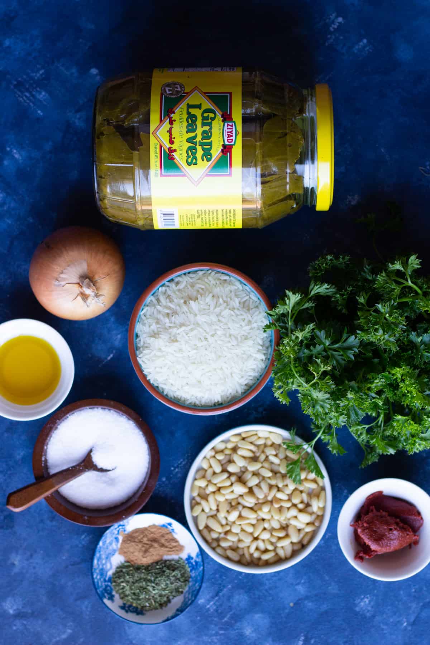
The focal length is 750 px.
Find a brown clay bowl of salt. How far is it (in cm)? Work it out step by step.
Position in the image: (105, 455)
Edge pixels: (71, 404), (125, 517)
Size in pixels = √((125 − 71)² + (517 − 404)²) = 125 px
Actual size ≈ 9.5 cm
Depth = focal length × actual size / size in pixels = 750 × 9.5 / 125 = 57.0 cm
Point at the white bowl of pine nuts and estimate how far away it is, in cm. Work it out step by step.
Position in the image: (254, 501)
Edge pixels: (207, 445), (302, 558)
Size in pixels = √((302 − 207)² + (558 − 445)²) = 148 px
Actual size ≈ 11.2 cm
Depth = focal length × actual size / size in pixels = 750 × 11.2 / 148 = 56.8 cm
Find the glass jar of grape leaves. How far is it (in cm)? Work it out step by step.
Position in the image: (209, 148)
Edge pixels: (93, 150), (331, 146)
Size in pixels = √((331 − 93)² + (150 − 146)²) = 238 px
Actual size ≈ 15.8 cm
Depth = focal length × actual size / size in pixels = 750 × 15.8 / 238 = 49.8 cm
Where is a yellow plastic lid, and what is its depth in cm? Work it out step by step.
Position in the image: (324, 146)
Edge pixels: (324, 83), (325, 209)
Size in pixels = √((325 − 324)² + (209 − 83)²) = 126 px
Actual size ≈ 8.2 cm
Depth = focal length × actual size / size in pixels = 750 × 8.2 / 126 = 48.8 cm
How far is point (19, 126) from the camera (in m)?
0.567
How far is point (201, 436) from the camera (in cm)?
58.0
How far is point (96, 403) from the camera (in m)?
0.562
